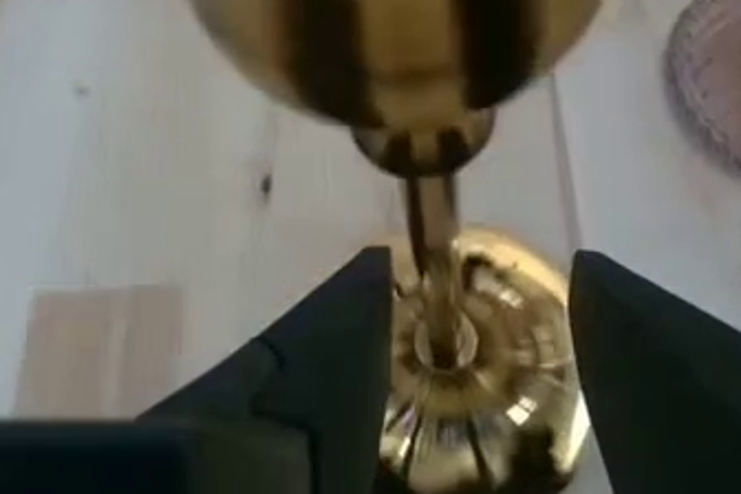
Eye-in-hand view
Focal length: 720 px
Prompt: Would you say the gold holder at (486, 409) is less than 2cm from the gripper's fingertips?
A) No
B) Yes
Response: A

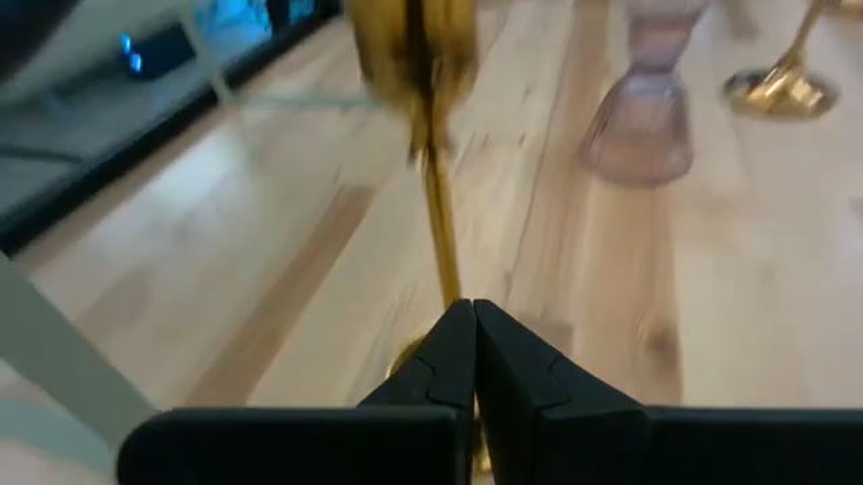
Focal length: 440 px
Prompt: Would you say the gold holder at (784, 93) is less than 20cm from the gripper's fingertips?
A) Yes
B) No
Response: B

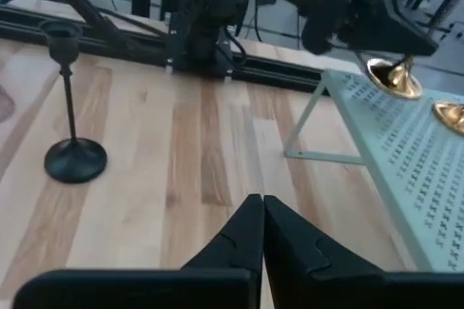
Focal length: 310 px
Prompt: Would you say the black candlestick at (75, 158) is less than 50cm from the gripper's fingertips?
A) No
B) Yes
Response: B

